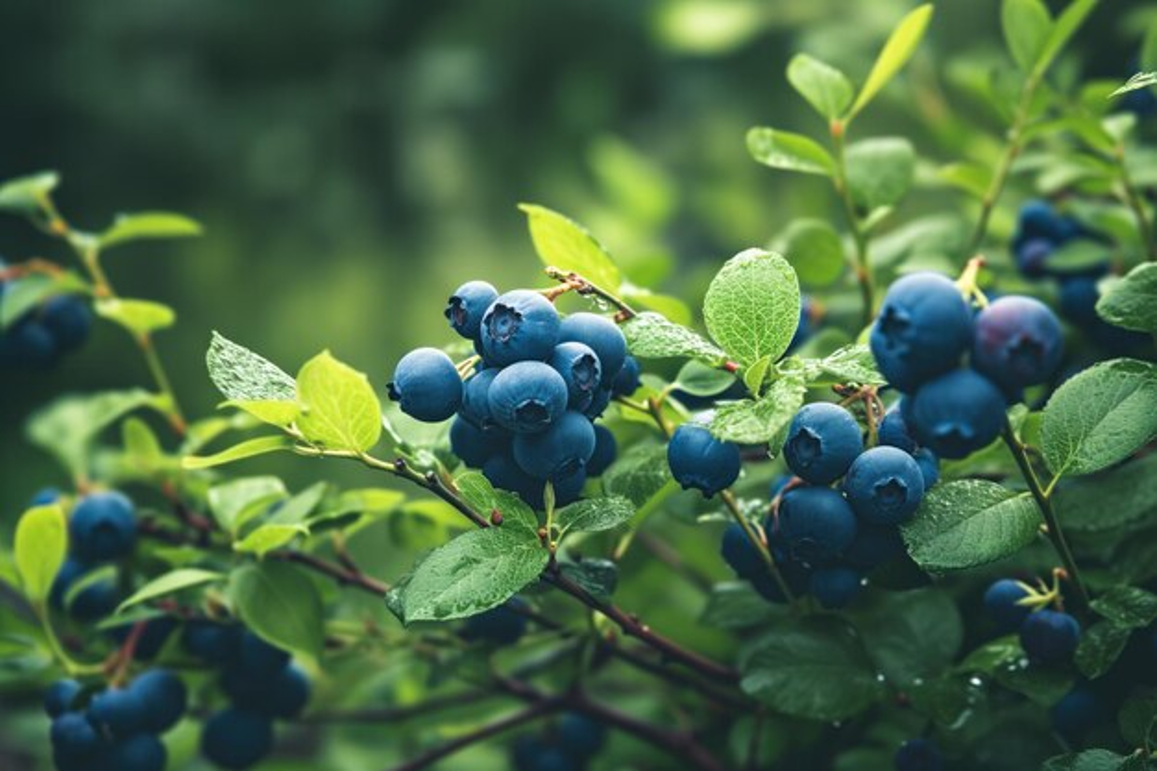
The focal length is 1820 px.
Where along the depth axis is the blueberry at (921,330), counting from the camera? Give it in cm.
It's about 26.6 centimeters away.
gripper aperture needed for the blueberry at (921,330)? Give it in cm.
Approximately 1.4 centimeters.
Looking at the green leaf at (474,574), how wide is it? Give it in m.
0.012 meters wide.
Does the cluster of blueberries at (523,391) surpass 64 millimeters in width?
No
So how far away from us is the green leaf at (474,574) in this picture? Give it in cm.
Estimated at 29.1 centimeters.
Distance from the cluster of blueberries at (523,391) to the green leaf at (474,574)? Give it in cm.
Close to 3.1 centimeters.
